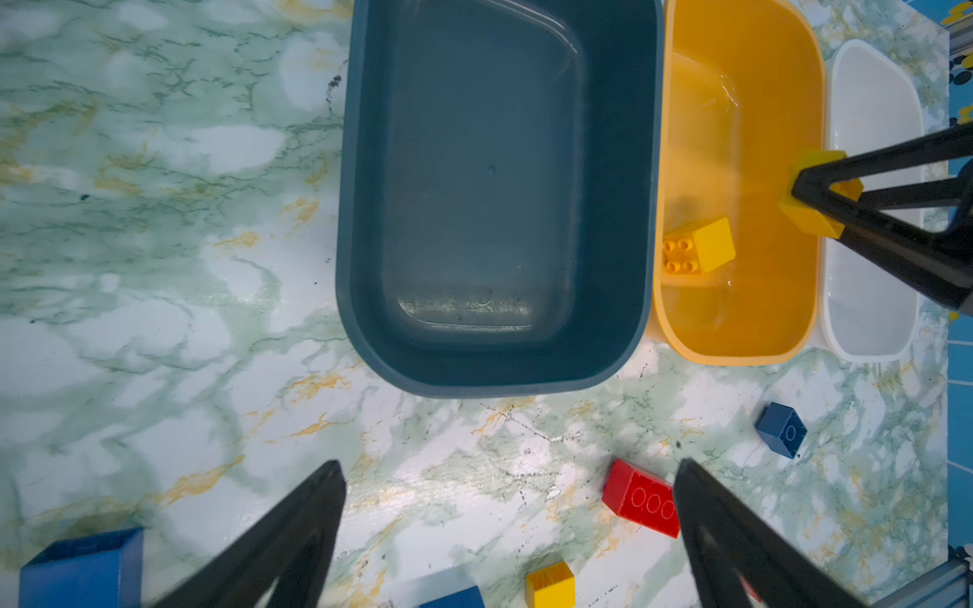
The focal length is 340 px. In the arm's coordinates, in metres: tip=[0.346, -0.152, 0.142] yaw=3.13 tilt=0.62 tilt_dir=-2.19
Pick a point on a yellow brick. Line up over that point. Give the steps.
Yellow brick: at (552, 581)
Where the gripper would land: (424, 376)
Offset right in the picture ≈ 0.086 m
Offset up in the picture ≈ -0.136 m
Picture right, in the arm's axes = (cos(yaw), sin(yaw)) = (cos(3.13), sin(3.13)) = (-1.000, 0.012)
Picture up, in the arm's axes = (-sin(yaw), cos(yaw)) = (-0.012, -1.000)
Move = offset right × picture right + offset up × picture up = 0.086 × (-1.000, 0.012) + (-0.136) × (-0.012, -1.000) = (-0.084, 0.137) m
Goal = tip + move = (0.346, -0.152) + (-0.084, 0.137) = (0.262, -0.015) m
Length of the move = √((-0.084)² + 0.137²) = 0.161 m
Lined up before the move (within 0.02 m)? 0.161 ≥ 0.02, so no
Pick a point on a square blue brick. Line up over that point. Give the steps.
Square blue brick: at (782, 429)
Where the gripper would land: (424, 376)
Offset right in the picture ≈ 0.315 m
Offset up in the picture ≈ -0.067 m
Picture right, in the arm's axes = (cos(yaw), sin(yaw)) = (cos(3.13), sin(3.13)) = (-1.000, 0.012)
Picture up, in the arm's axes = (-sin(yaw), cos(yaw)) = (-0.012, -1.000)
Move = offset right × picture right + offset up × picture up = 0.315 × (-1.000, 0.012) + (-0.067) × (-0.012, -1.000) = (-0.314, 0.071) m
Goal = tip + move = (0.346, -0.152) + (-0.314, 0.071) = (0.032, -0.081) m
Length of the move = √((-0.314)² + 0.071²) = 0.322 m
Lined up before the move (within 0.02 m)? 0.322 ≥ 0.02, so no
